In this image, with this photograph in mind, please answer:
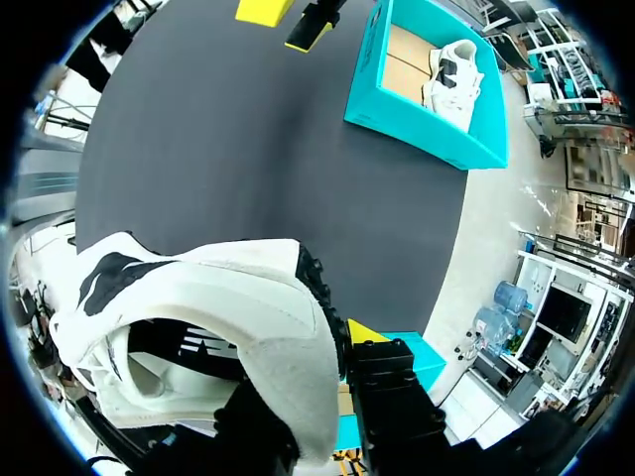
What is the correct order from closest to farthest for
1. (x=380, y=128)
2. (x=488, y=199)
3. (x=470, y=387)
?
(x=380, y=128) < (x=488, y=199) < (x=470, y=387)

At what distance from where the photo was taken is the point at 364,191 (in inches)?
14.39

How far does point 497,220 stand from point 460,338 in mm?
1268

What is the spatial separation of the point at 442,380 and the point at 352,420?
7.238 ft

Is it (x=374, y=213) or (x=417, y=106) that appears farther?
(x=374, y=213)

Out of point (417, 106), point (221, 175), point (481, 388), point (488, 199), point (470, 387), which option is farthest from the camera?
point (470, 387)

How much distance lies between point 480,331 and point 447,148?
2198 mm

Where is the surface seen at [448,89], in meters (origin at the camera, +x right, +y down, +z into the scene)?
(0.240, -0.315, 0.286)

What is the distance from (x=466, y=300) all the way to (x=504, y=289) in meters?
0.61

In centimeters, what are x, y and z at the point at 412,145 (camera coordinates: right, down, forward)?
(16.4, -20.0, 36.5)

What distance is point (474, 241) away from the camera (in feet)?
4.85

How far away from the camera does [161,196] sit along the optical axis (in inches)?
11.06

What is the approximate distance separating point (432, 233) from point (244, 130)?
1.391ft

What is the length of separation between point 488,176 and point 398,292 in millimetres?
1717

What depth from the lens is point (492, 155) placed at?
25.6 centimetres

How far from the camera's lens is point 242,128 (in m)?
0.29

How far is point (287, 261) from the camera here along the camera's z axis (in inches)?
4.38

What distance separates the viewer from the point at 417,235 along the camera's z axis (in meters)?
0.41

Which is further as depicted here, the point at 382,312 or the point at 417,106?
the point at 382,312

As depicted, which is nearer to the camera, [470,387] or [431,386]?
[431,386]

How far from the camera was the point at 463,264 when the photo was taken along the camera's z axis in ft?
4.91

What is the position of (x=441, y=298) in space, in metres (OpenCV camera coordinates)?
(0.909, 0.453, 1.517)

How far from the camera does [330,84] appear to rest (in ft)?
1.00
